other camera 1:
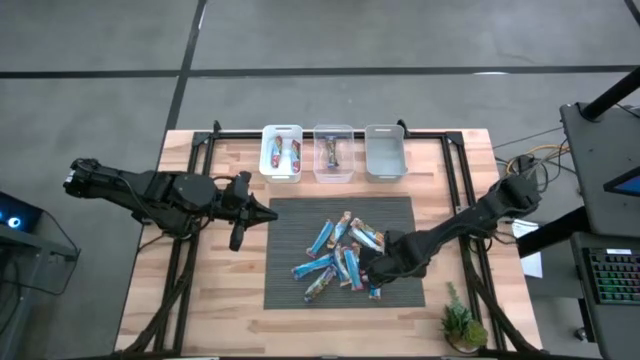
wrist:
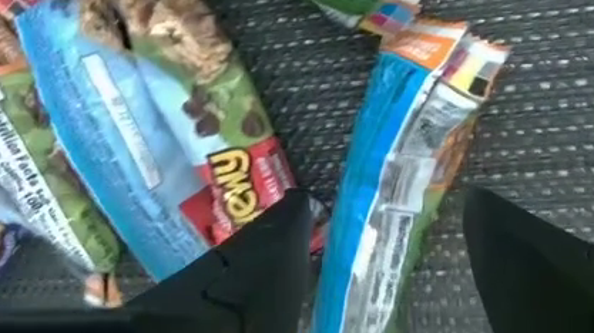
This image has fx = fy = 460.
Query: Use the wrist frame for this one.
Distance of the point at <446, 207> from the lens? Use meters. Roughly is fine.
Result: 0.15 metres.
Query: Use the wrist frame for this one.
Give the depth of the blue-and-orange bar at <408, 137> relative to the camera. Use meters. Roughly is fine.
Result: 0.11 metres.
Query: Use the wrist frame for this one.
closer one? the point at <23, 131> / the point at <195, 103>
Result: The point at <195, 103>.
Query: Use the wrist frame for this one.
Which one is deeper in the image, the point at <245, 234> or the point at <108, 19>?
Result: The point at <108, 19>.
